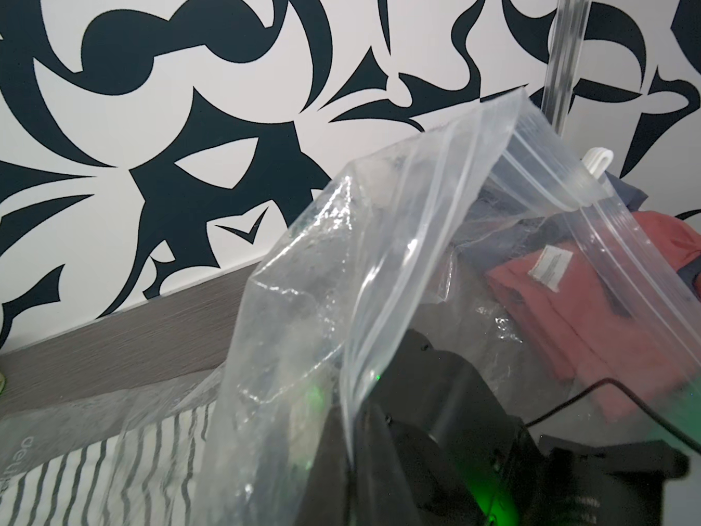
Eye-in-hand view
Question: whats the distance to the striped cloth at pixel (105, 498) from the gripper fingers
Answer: 36.1 cm.

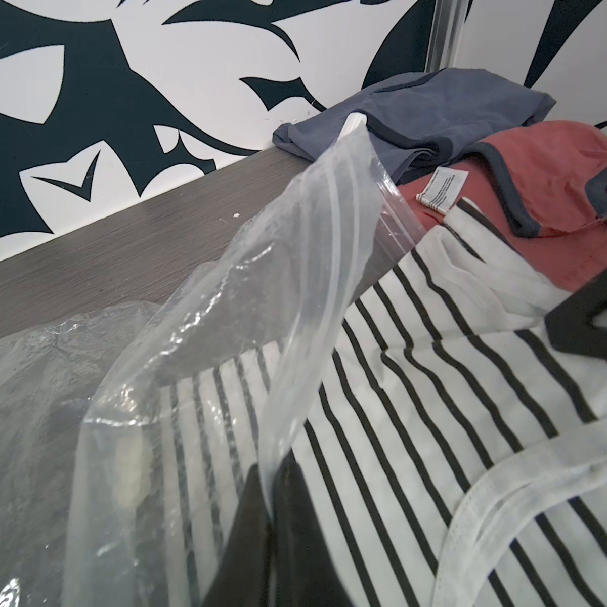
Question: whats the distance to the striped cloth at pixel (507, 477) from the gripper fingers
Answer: 10.4 cm.

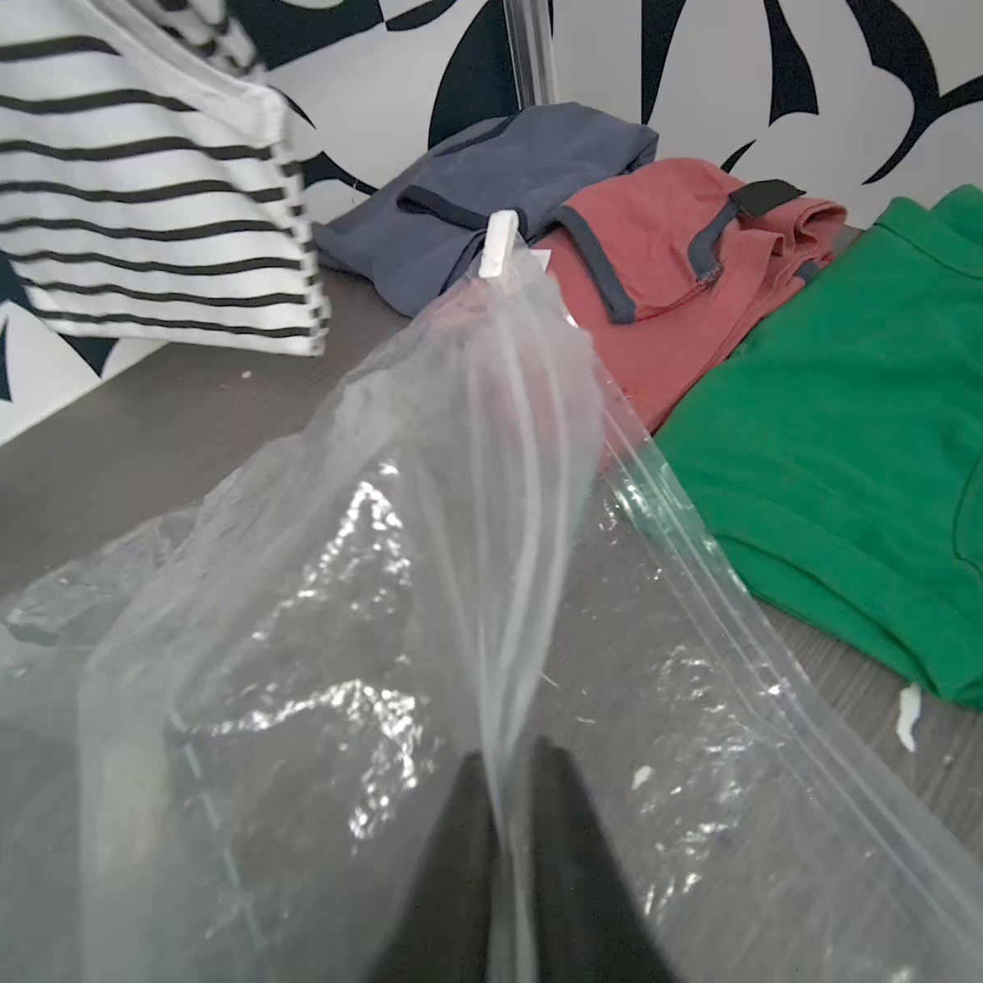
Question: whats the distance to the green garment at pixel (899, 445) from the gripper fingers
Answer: 29.7 cm.

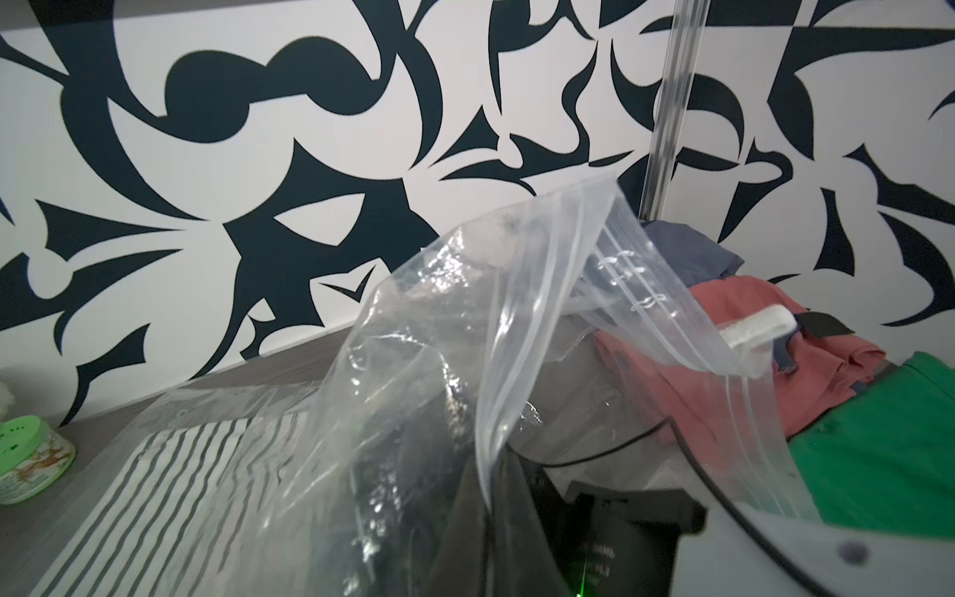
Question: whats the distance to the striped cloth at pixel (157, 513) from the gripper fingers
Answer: 42.1 cm.

